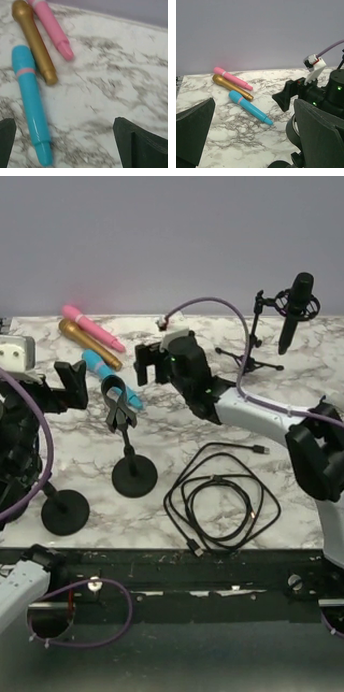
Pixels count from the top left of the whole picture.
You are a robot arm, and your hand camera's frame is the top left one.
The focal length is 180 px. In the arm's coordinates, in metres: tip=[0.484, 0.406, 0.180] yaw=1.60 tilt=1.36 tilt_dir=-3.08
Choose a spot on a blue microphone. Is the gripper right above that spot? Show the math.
Blue microphone: at (30, 103)
Going straight down, the gripper lands at: (80, 155)
Gap right in the image ~ -0.081 m
Gap up in the image ~ 0.083 m
Image right, in the arm's axes = (cos(yaw), sin(yaw)) = (cos(1.60), sin(1.60)) = (-0.029, 1.000)
Image up, in the arm's axes = (-sin(yaw), cos(yaw)) = (-1.000, -0.029)
Move = gap right * image right + gap up * image up = -0.081 * (-0.029, 1.000) + 0.083 * (-1.000, -0.029) = (-0.081, -0.083) m
New position = tip + move = (0.484, 0.406) + (-0.081, -0.083) = (0.403, 0.323) m
Length of the move = sqrt((-0.081)**2 + (-0.083)**2) = 0.116 m
Lined up (within 0.02 m)? 0.116 >= 0.02, so no
